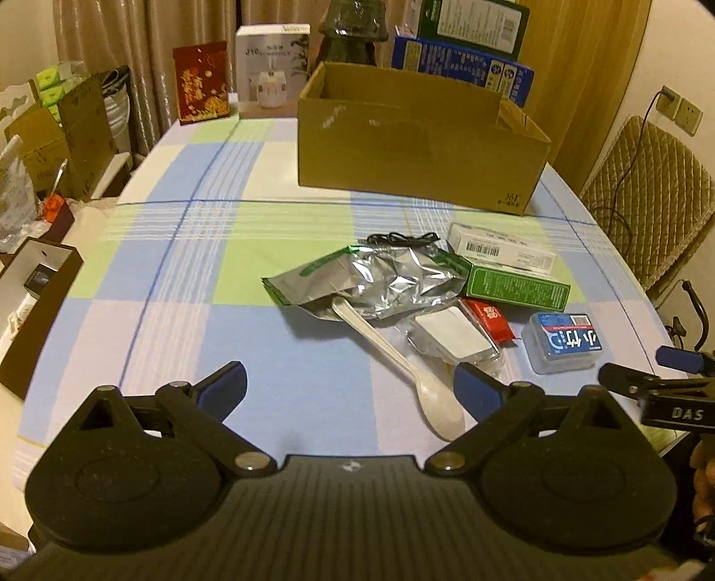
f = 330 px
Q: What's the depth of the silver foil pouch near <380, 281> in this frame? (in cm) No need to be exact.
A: Relative to the camera, the silver foil pouch near <380, 281> sits at a depth of 30 cm.
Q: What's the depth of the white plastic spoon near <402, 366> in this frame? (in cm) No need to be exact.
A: Relative to the camera, the white plastic spoon near <402, 366> sits at a depth of 25 cm.
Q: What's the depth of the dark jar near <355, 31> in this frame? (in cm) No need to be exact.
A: Relative to the camera, the dark jar near <355, 31> sits at a depth of 44 cm.
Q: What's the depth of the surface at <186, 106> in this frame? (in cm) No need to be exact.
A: Relative to the camera, the surface at <186, 106> sits at a depth of 52 cm.
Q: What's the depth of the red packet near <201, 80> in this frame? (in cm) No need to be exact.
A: Relative to the camera, the red packet near <201, 80> sits at a depth of 49 cm.
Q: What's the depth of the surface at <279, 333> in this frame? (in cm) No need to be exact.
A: Relative to the camera, the surface at <279, 333> sits at a depth of 29 cm.
